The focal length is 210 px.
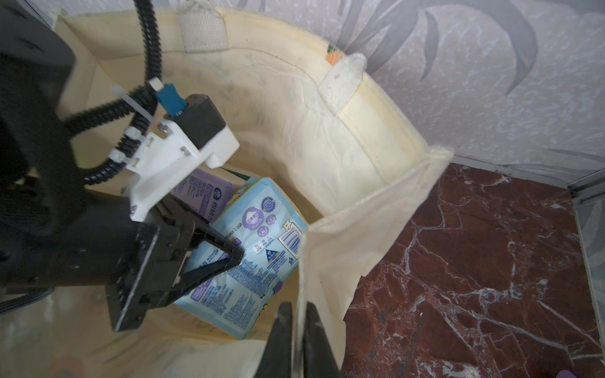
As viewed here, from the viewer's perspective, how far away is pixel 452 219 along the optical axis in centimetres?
38.6

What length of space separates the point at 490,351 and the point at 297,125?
16.13 inches

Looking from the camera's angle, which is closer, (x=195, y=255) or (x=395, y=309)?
(x=195, y=255)

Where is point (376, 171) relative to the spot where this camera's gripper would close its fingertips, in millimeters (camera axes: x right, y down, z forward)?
(61, -64, 66)

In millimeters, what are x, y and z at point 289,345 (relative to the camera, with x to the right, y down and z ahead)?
(-2, 48, 70)

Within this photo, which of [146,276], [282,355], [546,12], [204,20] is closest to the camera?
[282,355]

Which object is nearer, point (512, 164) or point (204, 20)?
point (204, 20)

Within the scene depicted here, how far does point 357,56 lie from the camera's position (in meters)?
0.156

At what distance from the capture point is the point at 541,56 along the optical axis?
28.0 cm

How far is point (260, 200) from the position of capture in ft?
0.709

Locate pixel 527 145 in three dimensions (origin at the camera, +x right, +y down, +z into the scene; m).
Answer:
(0.430, -0.077, 0.391)

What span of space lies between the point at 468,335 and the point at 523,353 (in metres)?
0.074

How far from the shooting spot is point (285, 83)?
217 mm

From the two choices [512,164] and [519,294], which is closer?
[519,294]

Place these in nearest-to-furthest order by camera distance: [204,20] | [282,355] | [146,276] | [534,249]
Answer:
[282,355] < [146,276] < [204,20] < [534,249]

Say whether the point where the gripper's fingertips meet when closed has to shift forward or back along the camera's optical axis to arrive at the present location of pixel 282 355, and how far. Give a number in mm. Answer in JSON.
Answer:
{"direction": "back", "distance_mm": 31}

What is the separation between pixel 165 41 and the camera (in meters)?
0.196

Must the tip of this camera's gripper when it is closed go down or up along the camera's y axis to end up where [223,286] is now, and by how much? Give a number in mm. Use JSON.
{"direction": "down", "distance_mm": 39}

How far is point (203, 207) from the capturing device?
0.250 metres

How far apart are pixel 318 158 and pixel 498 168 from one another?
444 millimetres

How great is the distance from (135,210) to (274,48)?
173 millimetres

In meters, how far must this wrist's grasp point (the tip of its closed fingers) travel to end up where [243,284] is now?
0.143

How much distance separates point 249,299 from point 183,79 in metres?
0.227

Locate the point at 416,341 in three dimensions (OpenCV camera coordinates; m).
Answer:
(0.181, 0.212, 0.318)

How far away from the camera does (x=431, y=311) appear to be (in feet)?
1.089

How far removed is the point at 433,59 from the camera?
323 mm
